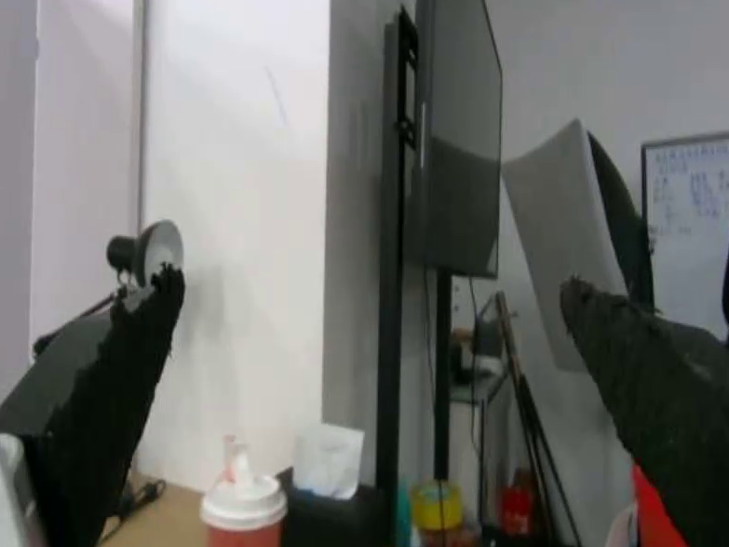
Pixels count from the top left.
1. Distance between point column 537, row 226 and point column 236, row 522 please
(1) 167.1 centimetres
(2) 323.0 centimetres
(1) 167.1 centimetres
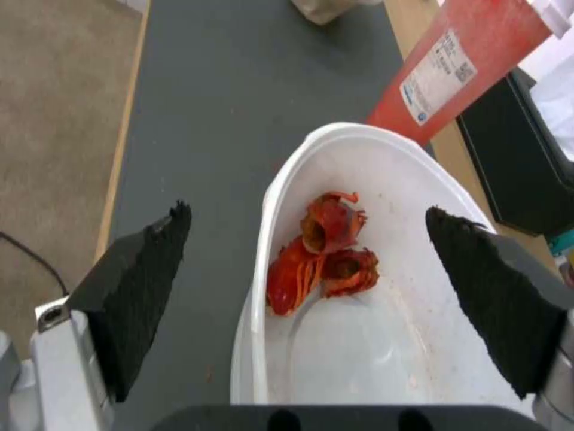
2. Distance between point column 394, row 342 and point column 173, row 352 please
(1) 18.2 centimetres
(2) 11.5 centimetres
(1) 18.2 centimetres
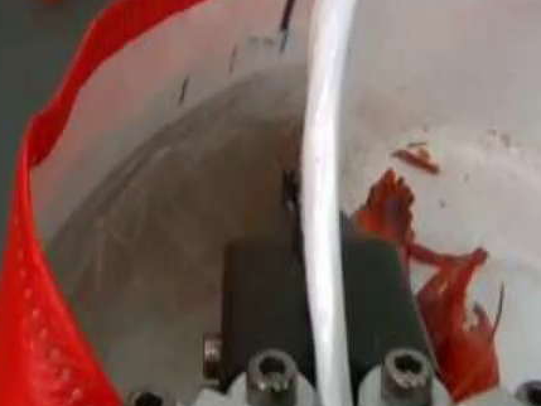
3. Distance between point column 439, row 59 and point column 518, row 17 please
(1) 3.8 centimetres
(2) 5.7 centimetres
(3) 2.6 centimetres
(3) 2.6 centimetres
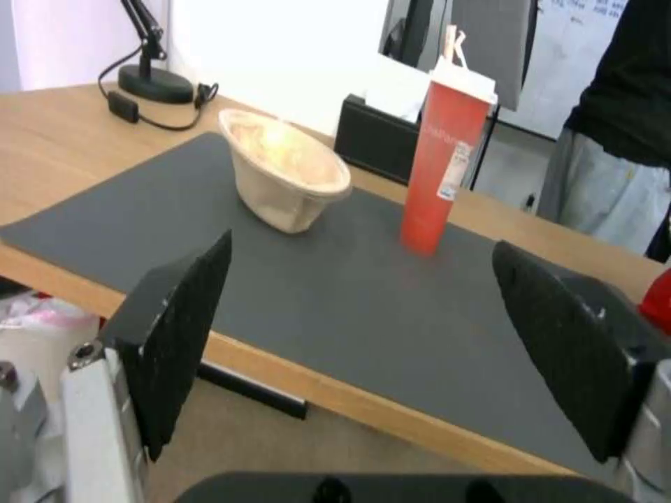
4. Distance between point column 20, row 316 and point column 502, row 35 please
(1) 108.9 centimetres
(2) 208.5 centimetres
(2) 208.5 centimetres
